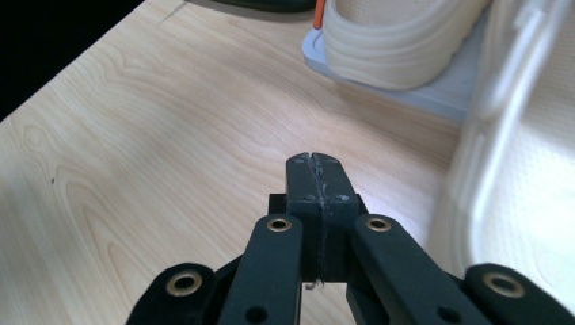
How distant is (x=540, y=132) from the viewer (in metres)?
0.17

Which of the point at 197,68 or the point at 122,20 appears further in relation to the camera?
the point at 122,20

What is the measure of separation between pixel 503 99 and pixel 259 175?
0.481 feet

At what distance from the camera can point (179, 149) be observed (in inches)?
9.60

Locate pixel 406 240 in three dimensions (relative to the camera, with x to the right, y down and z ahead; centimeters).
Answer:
(2.7, 1.8, 6.6)

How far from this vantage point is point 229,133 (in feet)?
0.78

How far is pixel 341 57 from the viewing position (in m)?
0.19

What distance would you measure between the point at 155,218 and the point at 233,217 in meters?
0.06

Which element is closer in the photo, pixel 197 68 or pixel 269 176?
pixel 269 176

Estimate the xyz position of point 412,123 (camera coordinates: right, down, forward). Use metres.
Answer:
(0.084, -0.026, 0.197)

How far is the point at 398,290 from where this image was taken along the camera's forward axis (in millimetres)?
52

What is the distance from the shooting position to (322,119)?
0.718ft

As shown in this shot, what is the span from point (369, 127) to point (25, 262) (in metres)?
0.28

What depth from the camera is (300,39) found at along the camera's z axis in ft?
0.88

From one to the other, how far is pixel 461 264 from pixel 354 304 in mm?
108

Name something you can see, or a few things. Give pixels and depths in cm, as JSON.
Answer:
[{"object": "cream slipper", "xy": [392, 46], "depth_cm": 16.4}]

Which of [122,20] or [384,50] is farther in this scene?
[122,20]

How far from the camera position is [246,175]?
21.4cm
